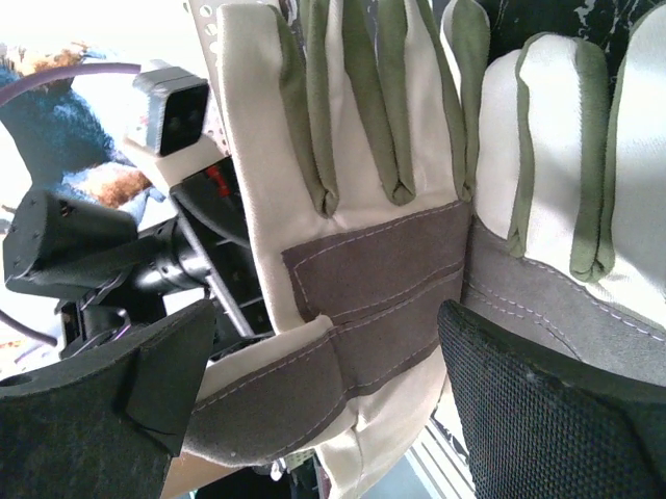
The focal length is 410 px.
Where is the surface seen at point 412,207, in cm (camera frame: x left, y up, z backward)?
(-3.4, 2.0, -17.7)

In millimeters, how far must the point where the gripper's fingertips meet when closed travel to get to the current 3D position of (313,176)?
49

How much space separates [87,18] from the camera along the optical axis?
530 mm

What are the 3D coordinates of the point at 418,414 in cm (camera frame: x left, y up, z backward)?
(-4.4, -8.3, -21.0)

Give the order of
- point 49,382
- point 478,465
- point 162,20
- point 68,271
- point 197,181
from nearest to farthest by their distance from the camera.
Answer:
point 49,382, point 478,465, point 197,181, point 68,271, point 162,20

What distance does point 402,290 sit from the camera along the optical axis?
17.9 cm

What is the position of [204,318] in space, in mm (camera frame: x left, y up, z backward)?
(43, -21, -135)

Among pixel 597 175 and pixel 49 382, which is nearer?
pixel 49 382

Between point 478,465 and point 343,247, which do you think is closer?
point 478,465

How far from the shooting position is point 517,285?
0.20 metres

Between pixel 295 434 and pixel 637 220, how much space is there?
13.5 cm

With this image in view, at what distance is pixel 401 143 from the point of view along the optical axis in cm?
16.7

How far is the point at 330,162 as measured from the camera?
0.15 metres

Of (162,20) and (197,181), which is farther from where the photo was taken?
(162,20)

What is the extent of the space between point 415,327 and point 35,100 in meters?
0.62

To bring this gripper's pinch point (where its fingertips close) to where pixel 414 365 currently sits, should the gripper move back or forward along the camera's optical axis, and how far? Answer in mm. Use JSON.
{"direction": "forward", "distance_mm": 45}

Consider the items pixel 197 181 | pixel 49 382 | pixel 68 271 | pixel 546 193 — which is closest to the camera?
pixel 49 382

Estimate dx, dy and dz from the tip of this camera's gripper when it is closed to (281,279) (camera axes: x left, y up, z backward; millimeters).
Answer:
(17, 10, -1)

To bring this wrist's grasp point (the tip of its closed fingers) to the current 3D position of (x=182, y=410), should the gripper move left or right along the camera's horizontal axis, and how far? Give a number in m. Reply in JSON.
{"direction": "left", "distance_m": 0.041}

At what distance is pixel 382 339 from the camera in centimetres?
17.6

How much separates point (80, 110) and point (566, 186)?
645 millimetres

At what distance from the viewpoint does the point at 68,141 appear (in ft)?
1.93

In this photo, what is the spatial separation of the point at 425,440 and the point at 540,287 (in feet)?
0.76

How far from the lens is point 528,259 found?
0.19m

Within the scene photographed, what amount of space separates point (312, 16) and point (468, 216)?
120 mm

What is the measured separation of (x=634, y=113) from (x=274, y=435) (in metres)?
0.15

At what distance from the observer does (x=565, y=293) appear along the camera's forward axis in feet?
0.57
